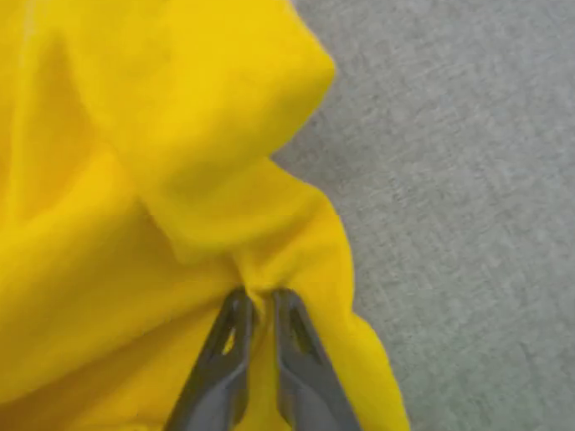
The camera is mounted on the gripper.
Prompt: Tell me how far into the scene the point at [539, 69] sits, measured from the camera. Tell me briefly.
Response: Its depth is about 13 cm.

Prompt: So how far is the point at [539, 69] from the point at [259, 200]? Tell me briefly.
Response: That's roughly 10 cm.

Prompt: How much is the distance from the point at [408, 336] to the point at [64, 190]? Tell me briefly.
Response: Around 9 cm, point to point.

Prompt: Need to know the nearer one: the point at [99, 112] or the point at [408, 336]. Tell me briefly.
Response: The point at [99, 112] is nearer.

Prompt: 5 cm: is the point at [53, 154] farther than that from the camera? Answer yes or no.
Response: Yes.

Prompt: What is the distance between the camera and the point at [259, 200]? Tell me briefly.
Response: The point at [259, 200] sits about 10 cm away.

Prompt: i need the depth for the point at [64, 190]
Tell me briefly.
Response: Estimated at 9 cm.

